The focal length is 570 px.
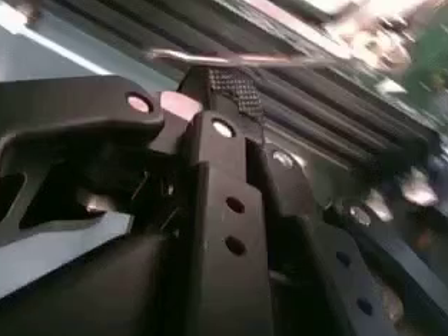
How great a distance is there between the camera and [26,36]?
0.184 metres

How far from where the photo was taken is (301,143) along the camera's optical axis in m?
0.218

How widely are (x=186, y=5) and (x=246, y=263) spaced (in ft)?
0.350

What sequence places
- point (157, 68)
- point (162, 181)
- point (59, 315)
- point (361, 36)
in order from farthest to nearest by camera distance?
point (157, 68) > point (361, 36) > point (162, 181) > point (59, 315)

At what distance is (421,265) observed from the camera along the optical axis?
0.117m

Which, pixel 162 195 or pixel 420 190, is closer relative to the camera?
pixel 162 195

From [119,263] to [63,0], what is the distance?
12.0 cm

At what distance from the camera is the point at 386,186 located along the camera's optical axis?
209mm

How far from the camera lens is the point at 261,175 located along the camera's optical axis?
119mm

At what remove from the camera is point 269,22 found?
0.547ft

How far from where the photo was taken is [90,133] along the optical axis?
98mm

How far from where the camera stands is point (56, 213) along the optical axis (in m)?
0.103

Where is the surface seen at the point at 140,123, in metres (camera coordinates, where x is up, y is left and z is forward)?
(0.008, 0.016, 0.106)

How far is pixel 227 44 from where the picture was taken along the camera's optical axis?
7.06 inches

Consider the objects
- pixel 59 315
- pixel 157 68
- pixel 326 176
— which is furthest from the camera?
pixel 326 176

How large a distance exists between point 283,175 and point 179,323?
0.186ft

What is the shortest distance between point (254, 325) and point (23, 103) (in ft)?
0.166

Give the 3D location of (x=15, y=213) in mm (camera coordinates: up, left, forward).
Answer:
(-8, 35, 96)

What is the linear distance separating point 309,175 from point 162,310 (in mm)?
157

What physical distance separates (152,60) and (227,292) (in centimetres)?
13.1

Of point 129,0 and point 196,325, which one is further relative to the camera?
point 129,0

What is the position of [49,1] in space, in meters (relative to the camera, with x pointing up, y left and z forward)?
(0.050, 0.053, 0.166)

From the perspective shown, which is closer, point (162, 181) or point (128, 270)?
point (128, 270)
